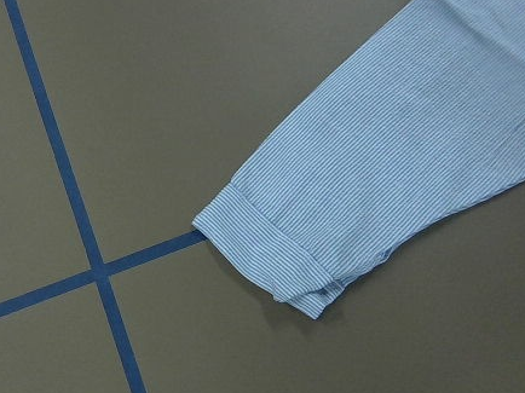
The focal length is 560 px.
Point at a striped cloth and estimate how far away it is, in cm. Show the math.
Location: (445, 111)
Opposite edges: (365, 44), (500, 192)
Span in the image = sqrt((500 - 365)^2 + (192 - 44)^2) = 200 px
Actual span ≈ 15.6 cm
Distance = focal length * actual span / span in the image = 560 * 15.6 / 200 = 43.7 cm
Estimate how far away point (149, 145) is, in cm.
44.9
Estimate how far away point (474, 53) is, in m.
0.461
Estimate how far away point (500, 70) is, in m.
0.456
